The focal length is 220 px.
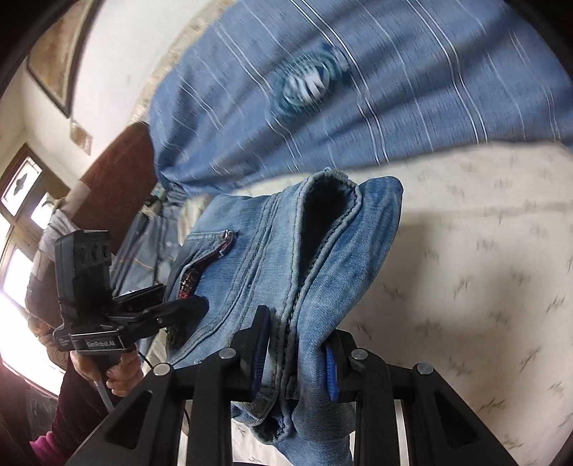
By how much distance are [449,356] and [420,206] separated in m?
0.18

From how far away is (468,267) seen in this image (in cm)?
16.4

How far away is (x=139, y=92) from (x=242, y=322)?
1126 millimetres

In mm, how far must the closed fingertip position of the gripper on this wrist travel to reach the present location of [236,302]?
43

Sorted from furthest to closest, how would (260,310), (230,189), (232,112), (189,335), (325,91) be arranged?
(230,189), (232,112), (325,91), (189,335), (260,310)

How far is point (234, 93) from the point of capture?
35.5 cm

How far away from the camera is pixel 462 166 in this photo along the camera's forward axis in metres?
0.21

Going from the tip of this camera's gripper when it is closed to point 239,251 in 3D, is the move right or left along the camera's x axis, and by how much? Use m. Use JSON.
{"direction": "left", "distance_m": 0.041}

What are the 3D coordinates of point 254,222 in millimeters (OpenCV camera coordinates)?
(-28, -24, 170)

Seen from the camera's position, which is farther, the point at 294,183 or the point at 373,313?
the point at 294,183

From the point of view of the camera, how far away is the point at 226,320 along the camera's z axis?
5.84 inches

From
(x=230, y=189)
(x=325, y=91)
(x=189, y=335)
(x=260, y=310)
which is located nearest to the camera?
(x=260, y=310)

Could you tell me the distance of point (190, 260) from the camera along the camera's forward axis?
0.633ft

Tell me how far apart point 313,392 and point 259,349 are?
0.100 feet

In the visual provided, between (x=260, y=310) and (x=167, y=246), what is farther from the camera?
(x=167, y=246)

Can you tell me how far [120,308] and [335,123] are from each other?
0.39 m

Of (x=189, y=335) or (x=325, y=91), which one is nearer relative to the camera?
(x=189, y=335)

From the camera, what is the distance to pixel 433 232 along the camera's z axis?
0.685ft

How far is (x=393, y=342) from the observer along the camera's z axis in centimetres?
17.8

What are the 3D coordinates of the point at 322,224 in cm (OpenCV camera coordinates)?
(1.9, -1.7, 13.2)

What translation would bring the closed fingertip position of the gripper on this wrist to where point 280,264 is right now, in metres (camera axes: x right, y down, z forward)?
(-0.007, -0.029, 0.001)

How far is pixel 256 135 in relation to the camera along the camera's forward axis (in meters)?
0.36

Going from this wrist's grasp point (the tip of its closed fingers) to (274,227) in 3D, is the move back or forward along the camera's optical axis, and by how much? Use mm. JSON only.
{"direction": "forward", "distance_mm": 21}

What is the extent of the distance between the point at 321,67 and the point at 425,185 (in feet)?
0.80

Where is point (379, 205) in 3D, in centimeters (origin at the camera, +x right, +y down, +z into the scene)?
(5.5, -2.9, 12.6)

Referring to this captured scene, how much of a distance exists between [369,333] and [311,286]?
0.13 meters

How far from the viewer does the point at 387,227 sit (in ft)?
0.40
